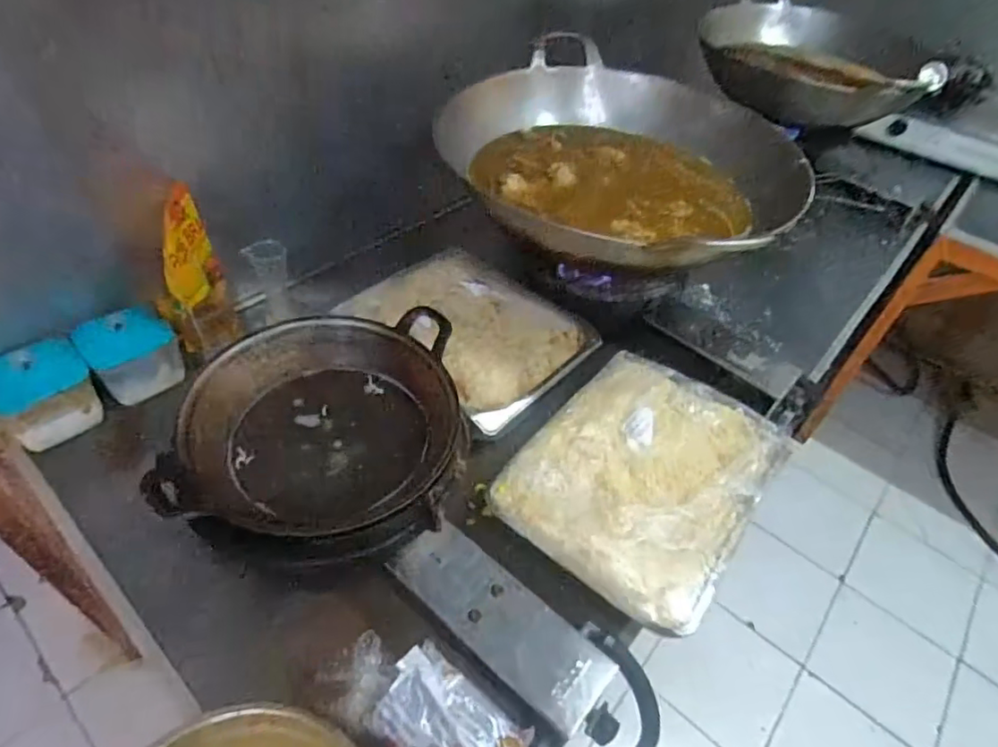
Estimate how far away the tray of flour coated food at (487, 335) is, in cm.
84.7
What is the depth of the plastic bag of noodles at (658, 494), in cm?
74.7
